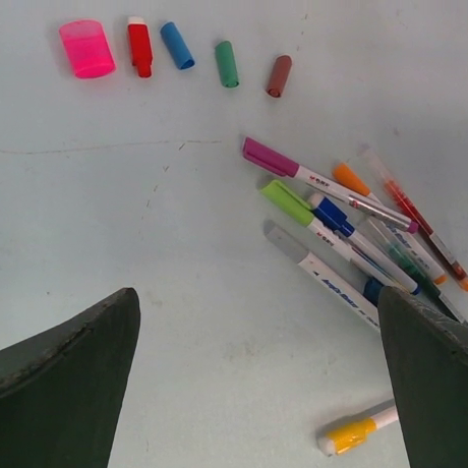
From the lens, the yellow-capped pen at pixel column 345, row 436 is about 292mm away.
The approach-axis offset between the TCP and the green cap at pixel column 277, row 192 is 139mm.
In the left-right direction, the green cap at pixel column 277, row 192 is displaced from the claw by 10mm right.
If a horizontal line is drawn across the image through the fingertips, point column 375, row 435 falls below it.
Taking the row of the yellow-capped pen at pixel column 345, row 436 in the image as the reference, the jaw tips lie above it.
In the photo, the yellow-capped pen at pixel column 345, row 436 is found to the right of the gripper.
